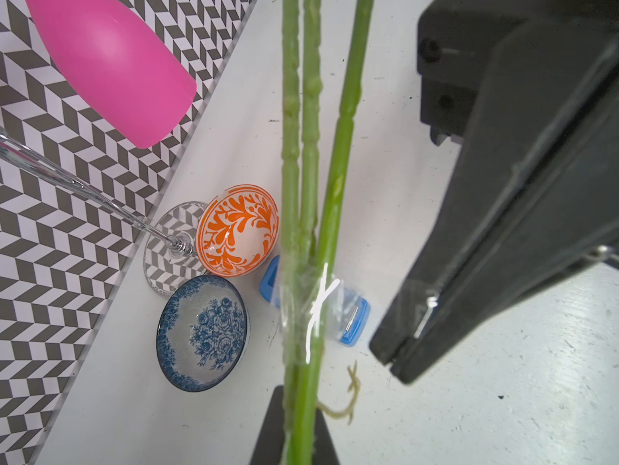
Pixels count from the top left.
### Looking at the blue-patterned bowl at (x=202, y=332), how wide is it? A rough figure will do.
I'd estimate 11 cm.

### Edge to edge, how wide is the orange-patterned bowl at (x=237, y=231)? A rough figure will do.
10 cm wide.

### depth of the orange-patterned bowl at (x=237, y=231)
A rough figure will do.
Roughly 36 cm from the viewpoint.

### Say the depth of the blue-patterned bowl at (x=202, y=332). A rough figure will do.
Depth: 34 cm.

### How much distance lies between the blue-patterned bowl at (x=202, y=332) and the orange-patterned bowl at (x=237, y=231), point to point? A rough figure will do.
13 cm

